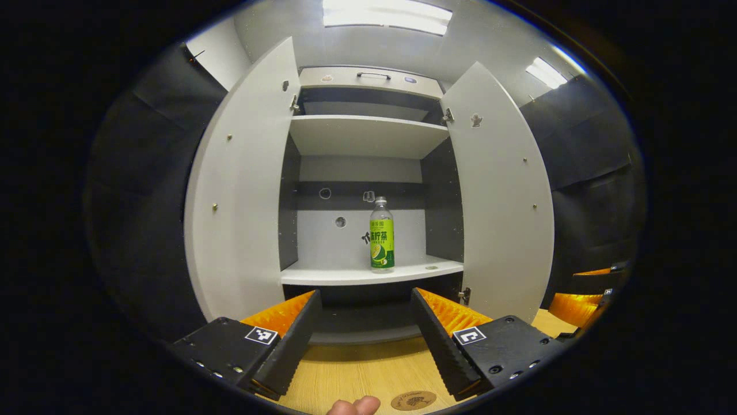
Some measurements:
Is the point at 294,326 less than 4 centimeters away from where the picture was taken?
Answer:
No
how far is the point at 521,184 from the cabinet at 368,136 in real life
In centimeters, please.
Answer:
43.4 centimeters
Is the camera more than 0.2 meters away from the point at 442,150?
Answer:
Yes
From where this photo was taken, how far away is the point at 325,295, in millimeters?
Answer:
594 millimeters
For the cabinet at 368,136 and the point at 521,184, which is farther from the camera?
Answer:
The cabinet at 368,136
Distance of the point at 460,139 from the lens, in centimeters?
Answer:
42.7 centimeters
